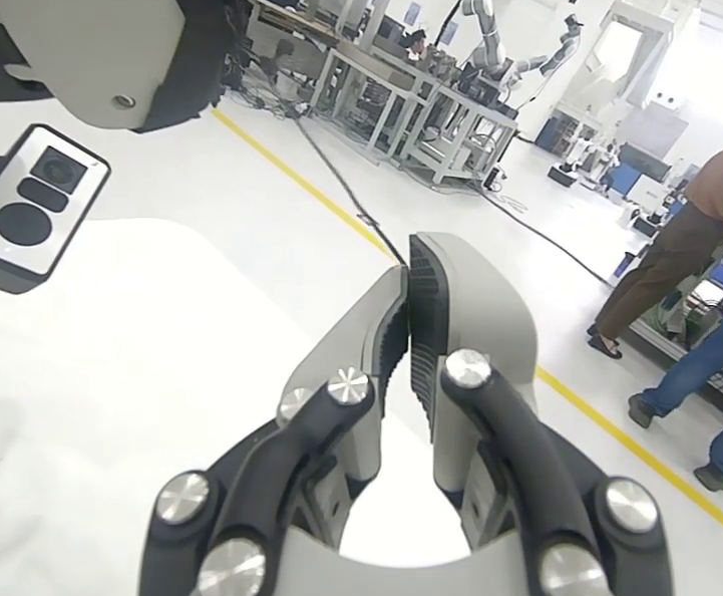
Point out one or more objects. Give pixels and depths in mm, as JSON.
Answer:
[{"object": "strap", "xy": [348, 194], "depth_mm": 2757}]

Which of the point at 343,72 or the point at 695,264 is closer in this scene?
the point at 695,264

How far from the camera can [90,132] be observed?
2.084 meters

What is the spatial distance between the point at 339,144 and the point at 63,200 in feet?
12.180

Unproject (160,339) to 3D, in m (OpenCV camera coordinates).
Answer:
(-0.177, 0.035, 0.427)

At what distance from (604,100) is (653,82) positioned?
1.903 ft

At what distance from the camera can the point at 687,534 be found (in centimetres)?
154.8

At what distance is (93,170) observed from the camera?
22.3cm

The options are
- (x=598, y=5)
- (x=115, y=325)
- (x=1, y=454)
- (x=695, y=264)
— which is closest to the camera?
(x=1, y=454)

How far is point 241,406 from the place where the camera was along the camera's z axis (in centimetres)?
40.2

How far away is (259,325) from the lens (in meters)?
0.493

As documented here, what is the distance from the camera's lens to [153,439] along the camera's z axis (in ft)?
1.154

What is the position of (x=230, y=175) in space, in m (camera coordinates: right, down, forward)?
(-0.678, -0.662, 2.398)

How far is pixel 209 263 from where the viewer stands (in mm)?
547

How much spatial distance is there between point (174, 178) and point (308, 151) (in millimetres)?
1360

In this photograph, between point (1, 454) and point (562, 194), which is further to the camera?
point (562, 194)

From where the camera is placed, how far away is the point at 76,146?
0.220 meters

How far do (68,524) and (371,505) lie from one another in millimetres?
198
